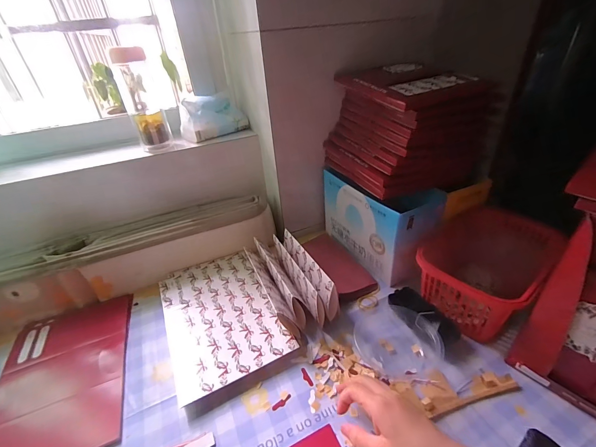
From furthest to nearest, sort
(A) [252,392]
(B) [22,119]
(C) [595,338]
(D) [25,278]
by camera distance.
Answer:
(B) [22,119]
(D) [25,278]
(A) [252,392]
(C) [595,338]

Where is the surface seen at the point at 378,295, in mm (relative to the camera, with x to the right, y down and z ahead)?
(146, 130, 532)

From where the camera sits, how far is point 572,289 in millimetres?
310

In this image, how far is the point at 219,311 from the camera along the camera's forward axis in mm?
508

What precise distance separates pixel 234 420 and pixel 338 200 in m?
0.412

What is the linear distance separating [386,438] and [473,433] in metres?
0.146

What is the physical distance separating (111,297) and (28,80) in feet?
2.147

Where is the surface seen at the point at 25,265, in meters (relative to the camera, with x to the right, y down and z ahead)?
(-0.468, 0.072, 0.506)

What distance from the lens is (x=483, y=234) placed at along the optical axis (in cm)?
54.6

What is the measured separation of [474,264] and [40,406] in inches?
29.38

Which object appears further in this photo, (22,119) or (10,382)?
(22,119)

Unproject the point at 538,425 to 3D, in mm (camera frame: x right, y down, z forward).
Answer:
(286, 241, 351)

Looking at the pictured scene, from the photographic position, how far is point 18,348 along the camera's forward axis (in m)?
0.486

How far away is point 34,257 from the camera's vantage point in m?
0.520

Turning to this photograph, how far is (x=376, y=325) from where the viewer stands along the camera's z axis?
18.95 inches

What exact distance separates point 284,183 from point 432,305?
0.440 meters

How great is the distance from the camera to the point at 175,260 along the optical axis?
0.599 m

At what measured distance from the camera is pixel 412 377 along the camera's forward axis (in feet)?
1.328

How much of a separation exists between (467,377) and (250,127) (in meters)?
0.611

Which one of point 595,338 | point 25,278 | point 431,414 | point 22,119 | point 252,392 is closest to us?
point 595,338

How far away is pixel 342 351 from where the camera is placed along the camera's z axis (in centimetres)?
44.5

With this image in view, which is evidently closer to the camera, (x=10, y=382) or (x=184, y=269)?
(x=10, y=382)

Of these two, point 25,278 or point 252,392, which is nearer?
point 252,392
